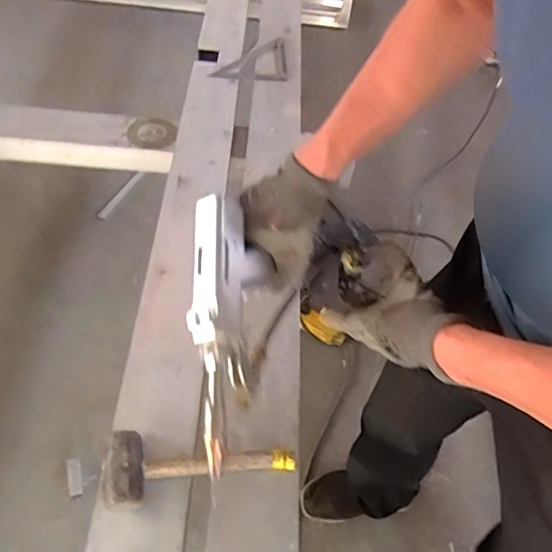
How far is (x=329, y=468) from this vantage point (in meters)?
1.216

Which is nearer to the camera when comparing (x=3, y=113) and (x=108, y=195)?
(x=3, y=113)

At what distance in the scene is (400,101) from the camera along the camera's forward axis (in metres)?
0.478

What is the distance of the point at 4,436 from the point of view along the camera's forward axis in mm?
1282

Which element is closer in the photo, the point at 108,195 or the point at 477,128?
the point at 108,195

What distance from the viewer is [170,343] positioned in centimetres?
85.5

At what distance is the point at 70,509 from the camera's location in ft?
3.841

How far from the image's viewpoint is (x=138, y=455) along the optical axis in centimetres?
68.1

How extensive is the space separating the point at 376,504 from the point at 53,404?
0.875m

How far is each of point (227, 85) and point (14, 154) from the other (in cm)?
52.3

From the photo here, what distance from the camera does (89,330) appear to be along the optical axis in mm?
1462

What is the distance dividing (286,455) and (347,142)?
449 mm

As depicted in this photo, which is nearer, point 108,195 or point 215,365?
point 215,365

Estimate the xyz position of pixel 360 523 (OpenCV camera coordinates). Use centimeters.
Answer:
(21.1, 61.7, 126.8)

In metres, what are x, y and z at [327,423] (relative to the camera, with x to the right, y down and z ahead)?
(0.127, 0.366, 1.268)

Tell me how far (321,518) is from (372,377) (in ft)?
1.173

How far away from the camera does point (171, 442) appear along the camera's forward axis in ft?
2.359

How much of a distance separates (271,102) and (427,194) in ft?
2.369

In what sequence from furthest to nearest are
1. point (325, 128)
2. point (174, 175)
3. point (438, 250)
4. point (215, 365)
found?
point (438, 250) → point (174, 175) → point (325, 128) → point (215, 365)

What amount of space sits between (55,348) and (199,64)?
0.853 metres

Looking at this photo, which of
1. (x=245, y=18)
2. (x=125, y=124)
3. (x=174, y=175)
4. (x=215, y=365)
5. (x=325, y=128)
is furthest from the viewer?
(x=245, y=18)

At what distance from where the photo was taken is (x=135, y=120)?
122.3 cm

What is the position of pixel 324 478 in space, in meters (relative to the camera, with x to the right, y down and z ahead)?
(0.114, 0.477, 1.201)
